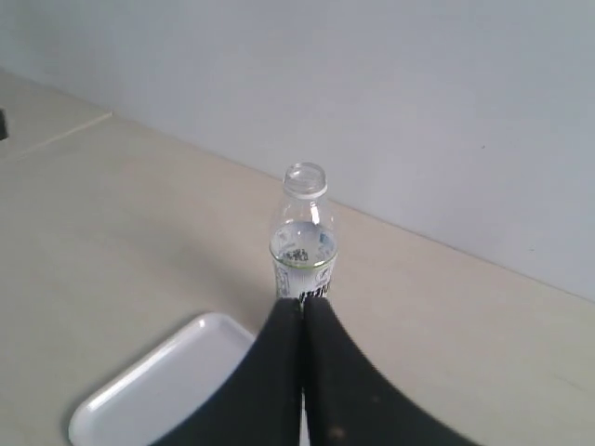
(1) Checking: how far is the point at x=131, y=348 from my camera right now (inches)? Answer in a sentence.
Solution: The camera's distance to the point at x=131, y=348 comes out to 20.8 inches.
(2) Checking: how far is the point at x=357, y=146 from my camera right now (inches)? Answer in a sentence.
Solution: The camera's distance to the point at x=357, y=146 comes out to 26.7 inches.
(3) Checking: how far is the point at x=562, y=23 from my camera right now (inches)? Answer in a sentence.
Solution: The camera's distance to the point at x=562, y=23 comes out to 17.8 inches.
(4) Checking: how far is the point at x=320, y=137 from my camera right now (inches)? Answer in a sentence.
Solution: The camera's distance to the point at x=320, y=137 comes out to 28.0 inches.
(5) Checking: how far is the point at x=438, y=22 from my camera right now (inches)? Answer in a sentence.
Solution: The camera's distance to the point at x=438, y=22 comes out to 20.5 inches.
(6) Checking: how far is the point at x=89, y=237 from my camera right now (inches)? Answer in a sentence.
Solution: The camera's distance to the point at x=89, y=237 comes out to 26.9 inches.
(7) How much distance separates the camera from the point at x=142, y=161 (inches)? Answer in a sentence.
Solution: Along the camera's viewing axis, the point at x=142, y=161 is 34.0 inches out.
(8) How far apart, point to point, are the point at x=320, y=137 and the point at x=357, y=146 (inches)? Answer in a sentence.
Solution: The 3D distance between the point at x=320, y=137 and the point at x=357, y=146 comes to 2.6 inches.
